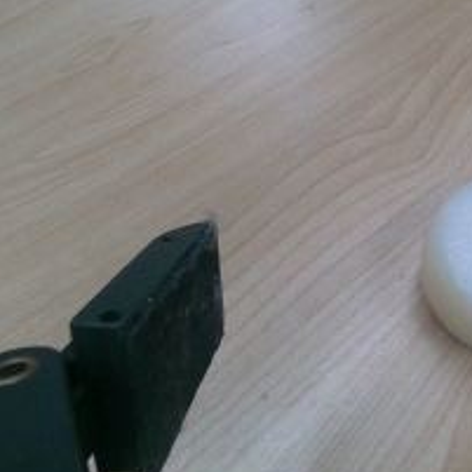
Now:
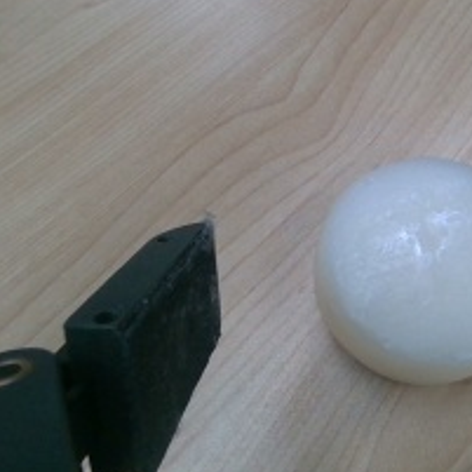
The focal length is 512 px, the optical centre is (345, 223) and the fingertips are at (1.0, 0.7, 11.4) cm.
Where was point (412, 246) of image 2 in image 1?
out of view
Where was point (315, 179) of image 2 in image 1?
[414, 191]
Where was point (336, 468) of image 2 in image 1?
[430, 422]
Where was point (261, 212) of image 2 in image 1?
[369, 213]
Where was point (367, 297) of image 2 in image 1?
out of view
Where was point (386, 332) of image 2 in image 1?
out of view
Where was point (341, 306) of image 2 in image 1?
[451, 279]
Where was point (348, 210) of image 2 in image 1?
[456, 207]
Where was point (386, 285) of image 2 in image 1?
out of view
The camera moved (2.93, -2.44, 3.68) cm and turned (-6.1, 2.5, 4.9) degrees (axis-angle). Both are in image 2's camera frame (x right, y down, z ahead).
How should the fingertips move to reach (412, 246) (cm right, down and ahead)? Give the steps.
Same point in image 1: out of view, so can't triangulate
Estimated depth ≈ 13.8 cm
Right of the camera = (x - centre x) × depth / focal length = (412 - 345) × 13.8 / 512 = 1.8 cm
Down from the camera = (y - centre y) × depth / focal length = (246 - 223) × 13.8 / 512 = 0.6 cm
From the fingertips = (right, down, depth) - fingertips = (1.8, 0.6, 13.8) - (1.0, 0.7, 11.4) = (0.8, -0.1, 2.4) cm
Between the fingers? no
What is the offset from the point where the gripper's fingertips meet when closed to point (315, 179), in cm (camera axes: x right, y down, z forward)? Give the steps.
Same point in image 1: (414, 191)
Lens distortion: small
Corrected for the turn = (414, 191) rotated by (6.1, -2.5, -4.9) degrees = (387, 131)
Shift in x = 387 - 315 = 72 px
Pixels from centre = 387 - 345 = 42 px
Depth = (focal length × move right - pixels from centre × move ahead) / shift = (512 × 2.93 - 42 × 3.68) / 72 = (1500.16 - 154.56) / 72 = 1345.6 / 72 = 18.7 cm
Right of the camera = (x - centre x) × depth / focal length = (315 - 345) × 18.7 / 512 = -1.1 cm
Down from the camera = (y - centre y) × depth / focal length = (179 - 223) × 18.7 / 512 = -1.6 cm
From the fingertips = (right, down, depth) - fingertips = (-1.1, -1.6, 18.7) - (1.0, 0.7, 11.4) = (-2.1, -2.3, 7.3) cm
Between the fingers? no
